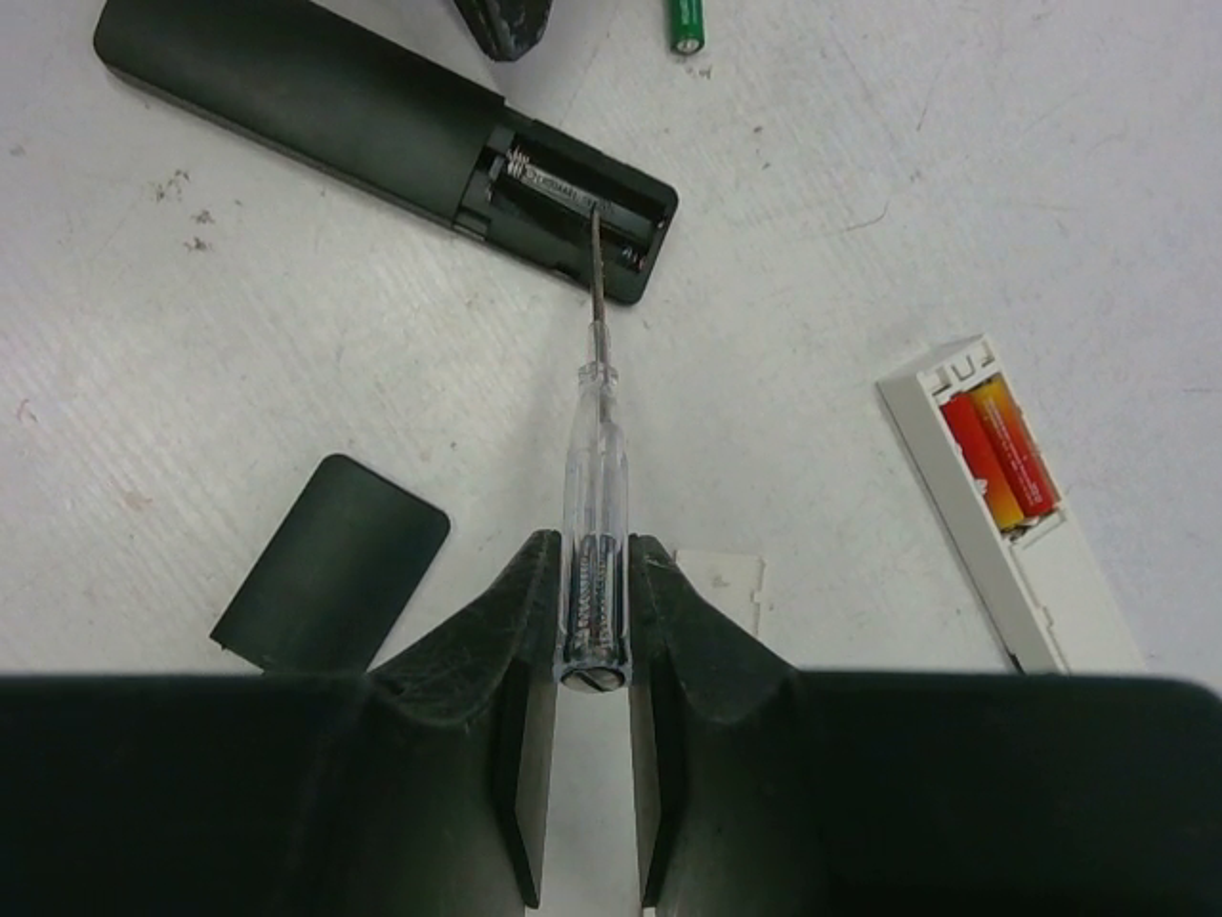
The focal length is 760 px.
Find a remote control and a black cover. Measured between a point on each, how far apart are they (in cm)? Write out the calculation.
Remote control: pixel (306, 96), depth ≈ 19.0 cm
Black cover: pixel (329, 560), depth ≈ 19.2 cm
Gap across the image ≈ 11.9 cm
Depth gap = 19.2 - 19.0 = 0.2 cm
Distance = sqrt(gap across the image^2 + depth gap^2) = sqrt(11.9^2 + 0.2^2) = 11.9 cm
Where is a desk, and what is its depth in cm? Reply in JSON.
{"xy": [860, 230], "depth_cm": 24.0}
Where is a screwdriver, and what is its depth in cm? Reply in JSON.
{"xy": [592, 440], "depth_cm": 15.2}
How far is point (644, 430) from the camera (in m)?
0.22
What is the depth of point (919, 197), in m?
0.24
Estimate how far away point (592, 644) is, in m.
0.12
